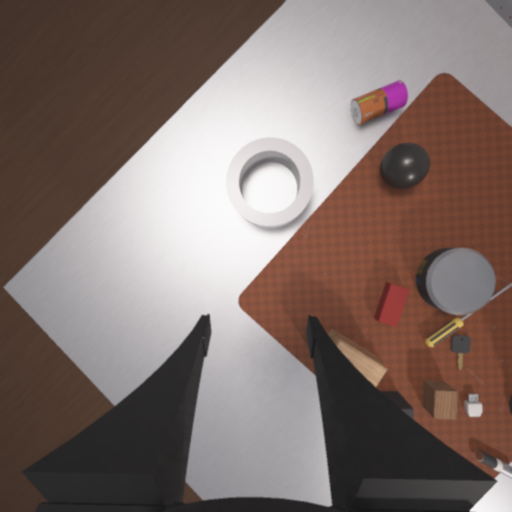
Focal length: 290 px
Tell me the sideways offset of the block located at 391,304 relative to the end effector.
Just about 175 mm to the right.
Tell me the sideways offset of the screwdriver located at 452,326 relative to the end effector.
Just about 256 mm to the right.
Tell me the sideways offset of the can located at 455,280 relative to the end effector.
Just about 245 mm to the right.
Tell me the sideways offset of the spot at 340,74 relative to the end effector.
Just about 108 mm to the right.
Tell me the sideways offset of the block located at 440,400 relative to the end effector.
Just about 234 mm to the right.
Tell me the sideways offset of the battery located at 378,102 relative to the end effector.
Just about 147 mm to the right.
